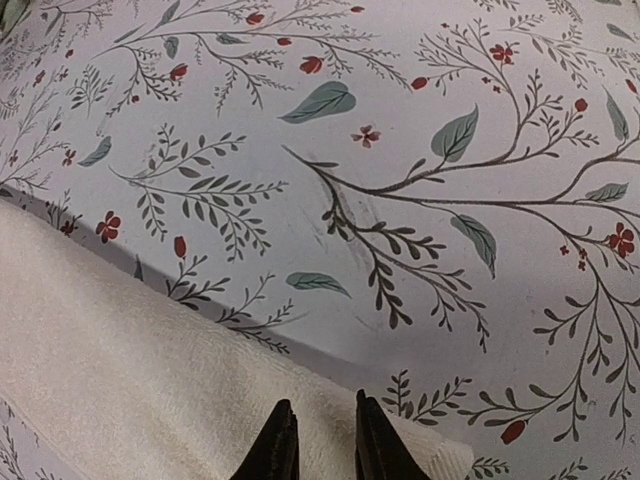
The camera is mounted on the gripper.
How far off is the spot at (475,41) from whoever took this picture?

141 mm.

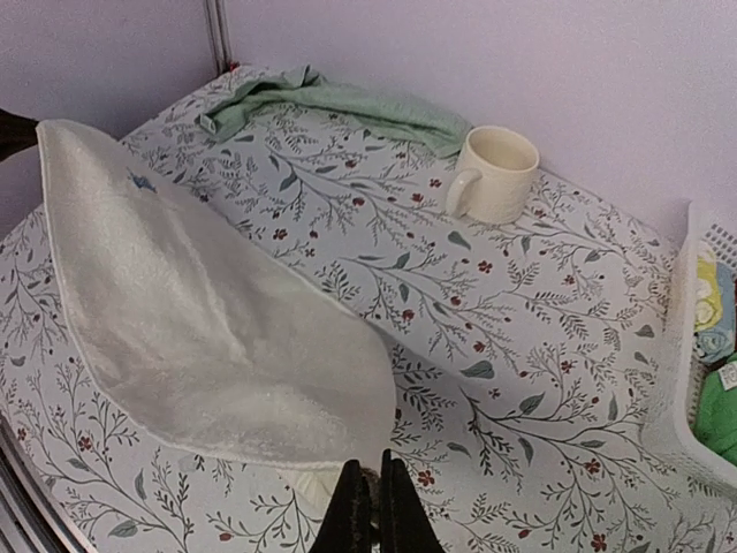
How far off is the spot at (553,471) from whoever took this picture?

297 mm.

